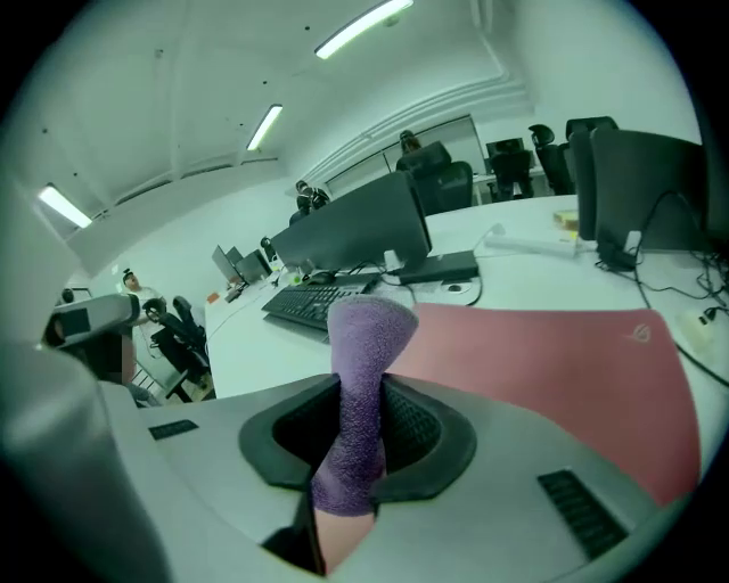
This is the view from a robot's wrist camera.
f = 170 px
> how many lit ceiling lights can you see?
There are three lit ceiling lights.
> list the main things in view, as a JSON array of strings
["purple fuzzy object", "gripper", "keyboard", "monitors", "pink mat", "white desk", "cables", "office chairs", "people", "ceiling lights"]
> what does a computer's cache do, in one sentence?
It keeps recently or frequently used data in fast storage so it can be accessed more quickly.
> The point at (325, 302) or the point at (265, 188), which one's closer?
the point at (325, 302)
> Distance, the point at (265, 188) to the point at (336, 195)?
around 1.8 meters
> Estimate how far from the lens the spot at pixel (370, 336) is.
around 0.1 meters
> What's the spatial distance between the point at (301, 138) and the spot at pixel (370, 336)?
around 4.8 meters
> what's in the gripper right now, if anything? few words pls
a purple fuzzy cloth-like item
